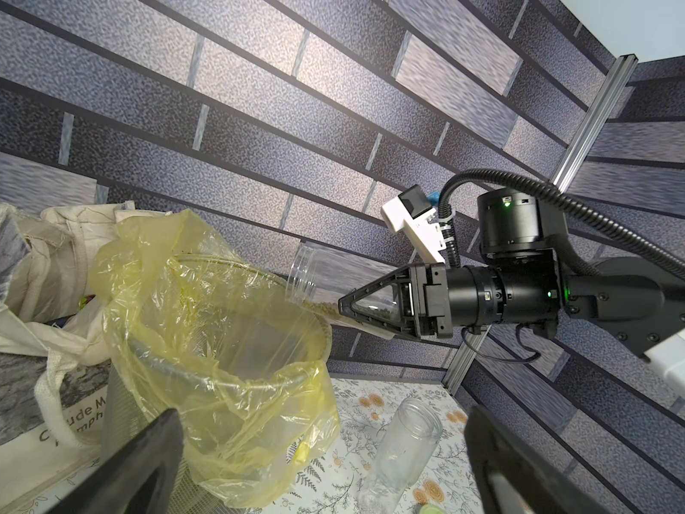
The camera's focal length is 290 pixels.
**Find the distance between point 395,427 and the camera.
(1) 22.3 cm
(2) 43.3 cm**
(2)

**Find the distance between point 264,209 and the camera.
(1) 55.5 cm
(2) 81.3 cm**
(1)

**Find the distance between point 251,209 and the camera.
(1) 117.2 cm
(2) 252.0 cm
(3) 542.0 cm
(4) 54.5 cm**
(4)

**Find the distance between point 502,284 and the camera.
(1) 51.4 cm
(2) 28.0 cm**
(2)

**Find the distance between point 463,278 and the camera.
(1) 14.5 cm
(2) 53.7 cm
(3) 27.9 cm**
(3)

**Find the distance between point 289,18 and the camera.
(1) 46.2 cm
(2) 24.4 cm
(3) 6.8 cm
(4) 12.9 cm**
(1)

